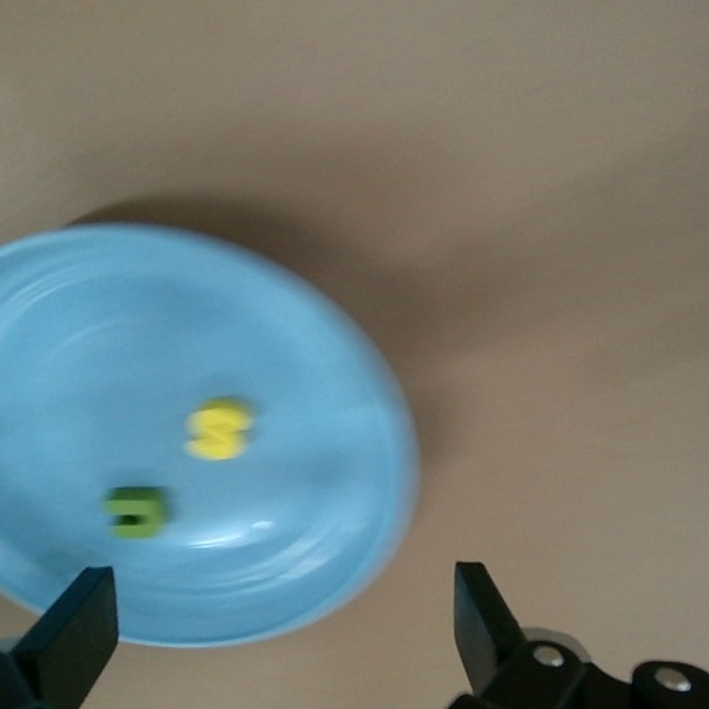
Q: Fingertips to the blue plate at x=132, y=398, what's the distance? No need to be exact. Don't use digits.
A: Eleven centimetres.
